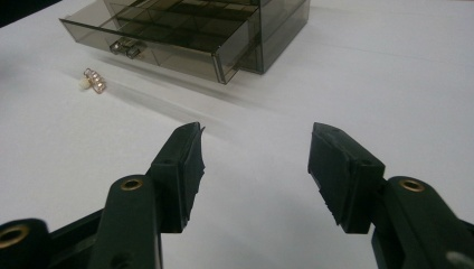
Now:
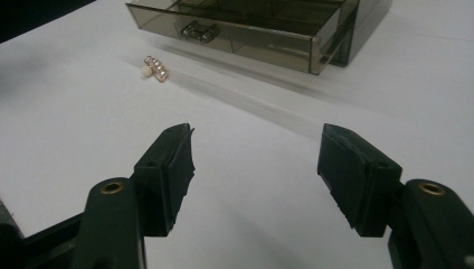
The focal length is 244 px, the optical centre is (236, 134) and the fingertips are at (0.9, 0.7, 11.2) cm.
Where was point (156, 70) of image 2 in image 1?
[94, 82]
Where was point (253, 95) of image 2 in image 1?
[180, 103]
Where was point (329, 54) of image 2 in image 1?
[239, 64]
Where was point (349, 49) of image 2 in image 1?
[262, 59]
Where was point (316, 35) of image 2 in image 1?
[216, 52]
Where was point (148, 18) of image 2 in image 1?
[83, 33]
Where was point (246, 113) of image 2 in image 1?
[172, 120]
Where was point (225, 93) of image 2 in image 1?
[156, 102]
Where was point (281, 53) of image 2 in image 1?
[202, 62]
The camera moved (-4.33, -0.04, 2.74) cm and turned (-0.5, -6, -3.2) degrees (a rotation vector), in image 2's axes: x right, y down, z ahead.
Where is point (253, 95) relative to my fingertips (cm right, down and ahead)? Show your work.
Match in image 1: (180, 103)
Lens distortion: small
Corrected for the turn = (180, 103) rotated by (0.5, 6, 3.2) degrees = (208, 99)
Disparity in x = 208 − 253 = -45 px
Pixels from centre = 208 − 236 = -28 px
Depth = (focal length × move right − pixels from centre × move ahead) ÷ disparity = (244 × (-4.33) − (-28) × 2.74) ÷ (-45) = (-1056.52 − (-76.72)) ÷ (-45) = -979.8 ÷ (-45) = 21.8 cm
Right of the camera = (x − centre x) × depth ÷ focal length = (253 − 236) × 21.8 ÷ 244 = 1.5 cm
Down from the camera = (y − centre y) × depth ÷ focal length = (95 − 134) × 21.8 ÷ 244 = -3.5 cm
Offset = (right, down, depth) − fingertips = (1.5, -3.5, 21.8) − (0.9, 0.7, 11.2) = (0.6, -4.2, 10.6) cm
Between the fingers? no
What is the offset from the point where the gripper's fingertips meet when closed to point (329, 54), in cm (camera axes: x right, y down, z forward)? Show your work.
Match in image 1: (239, 64)
Lens distortion: small
Corrected for the turn = (239, 64) rotated by (0.5, 6, 3.2) degrees = (269, 62)
Disparity in x = 269 − 329 = -60 px
Pixels from centre = 269 − 236 = 33 px
Depth = (focal length × move right − pixels from centre × move ahead) ÷ disparity = (244 × (-4.33) − 33 × 2.74) ÷ (-60) = (-1056.52 − 90.42) ÷ (-60) = -1146.94 ÷ (-60) = 19.1 cm
Right of the camera = (x − centre x) × depth ÷ focal length = (329 − 236) × 19.1 ÷ 244 = 7.3 cm
Down from the camera = (y − centre y) × depth ÷ focal length = (54 − 134) × 19.1 ÷ 244 = -6.3 cm
Offset = (right, down, depth) − fingertips = (7.3, -6.3, 19.1) − (0.9, 0.7, 11.2) = (6.4, -7.0, 7.9) cm
Between the fingers? no
